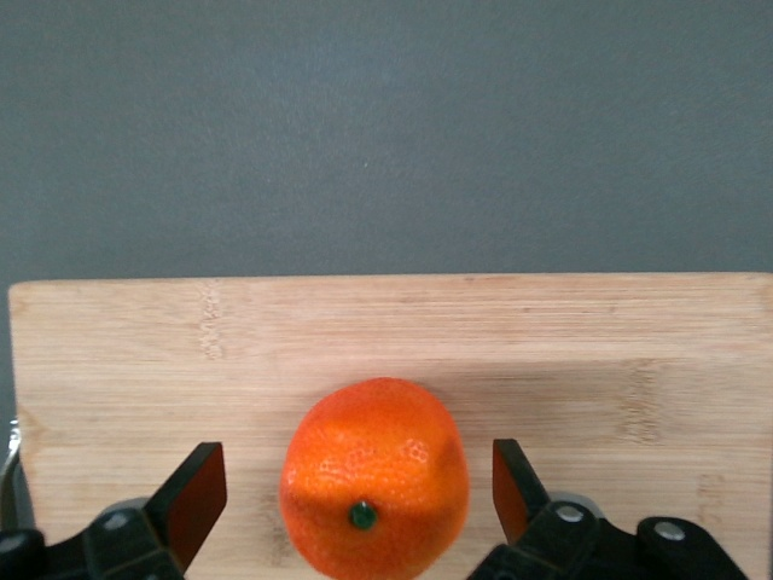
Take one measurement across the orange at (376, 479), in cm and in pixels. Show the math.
Real size ~ 6.4 cm
Endpoints: (280, 479), (469, 479)
Size in pixels = 469 - 280 = 189 px
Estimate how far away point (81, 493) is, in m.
0.212
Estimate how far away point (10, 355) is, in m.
0.220
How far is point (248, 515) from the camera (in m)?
0.208
